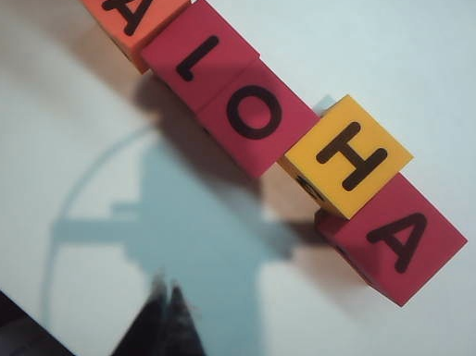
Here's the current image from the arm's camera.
Prompt: Suppose the picture is spun 180°: on which side of the yellow block at (346,157) does the L-topped pink block at (198,55) land, right or left?
Response: right

Prompt: To drag the L-topped pink block at (198,55) away from the yellow block at (346,157), should I pull it leftward in the picture?
Response: yes

Prompt: Ranking the objects by how close they appear to the image's bottom edge, closest first, does the yellow block at (346,157) rank above the L-topped pink block at (198,55)?
Response: yes

Prompt: If the robot must leave behind whichever item appears nearer the top of the photo, which of the L-topped pink block at (198,55) or the yellow block at (346,157) does it take?
Response: the yellow block

